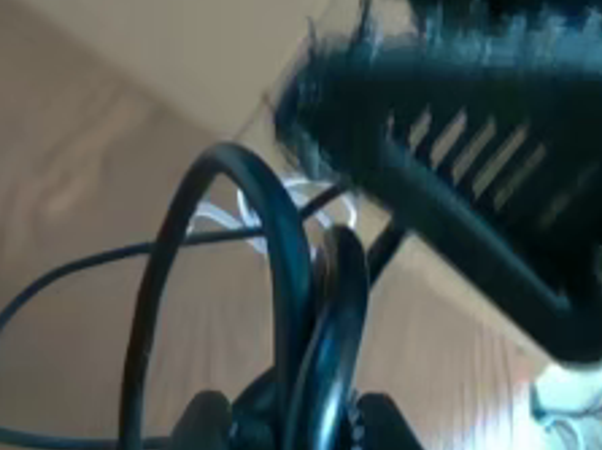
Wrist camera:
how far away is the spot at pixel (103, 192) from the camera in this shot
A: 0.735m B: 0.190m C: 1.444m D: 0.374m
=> A
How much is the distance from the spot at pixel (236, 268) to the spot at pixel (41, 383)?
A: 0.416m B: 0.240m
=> B
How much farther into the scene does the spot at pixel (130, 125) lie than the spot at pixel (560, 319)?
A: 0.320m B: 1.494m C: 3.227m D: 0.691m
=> D
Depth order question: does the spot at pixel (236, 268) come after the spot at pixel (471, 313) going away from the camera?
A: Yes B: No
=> B
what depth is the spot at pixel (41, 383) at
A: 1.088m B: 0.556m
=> B
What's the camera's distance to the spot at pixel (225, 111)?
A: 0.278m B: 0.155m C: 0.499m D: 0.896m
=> D
